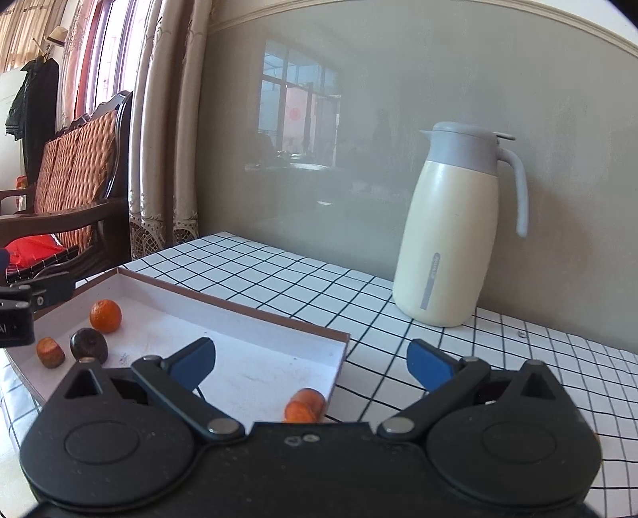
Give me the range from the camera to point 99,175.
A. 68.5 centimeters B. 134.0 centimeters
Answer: A
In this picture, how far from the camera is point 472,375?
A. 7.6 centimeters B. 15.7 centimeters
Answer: A
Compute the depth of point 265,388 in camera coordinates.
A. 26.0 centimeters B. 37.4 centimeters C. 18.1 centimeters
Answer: A
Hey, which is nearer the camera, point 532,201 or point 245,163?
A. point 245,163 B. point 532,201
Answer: B
